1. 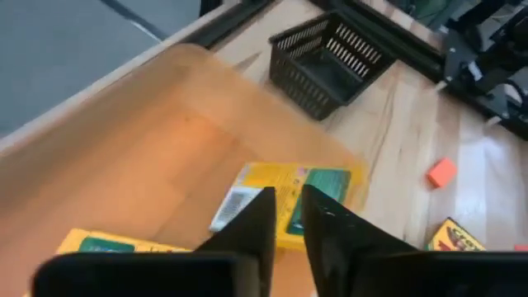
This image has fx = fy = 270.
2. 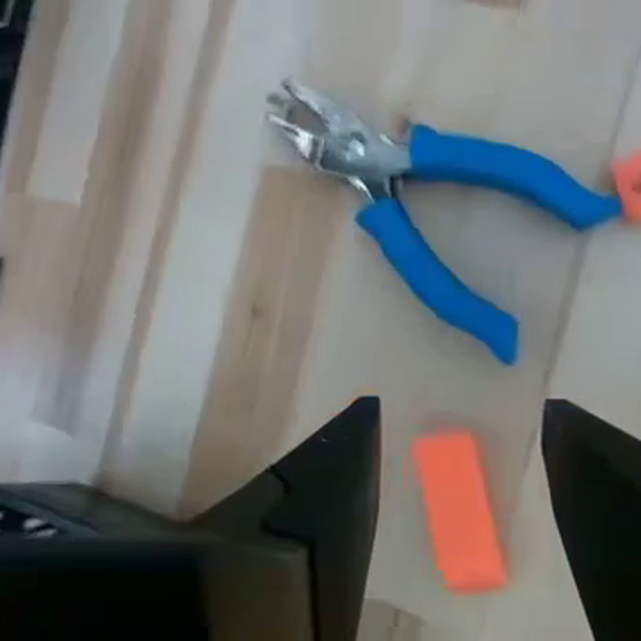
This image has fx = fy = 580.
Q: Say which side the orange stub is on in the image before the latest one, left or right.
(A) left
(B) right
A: (B) right
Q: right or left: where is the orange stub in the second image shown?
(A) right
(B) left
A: (A) right
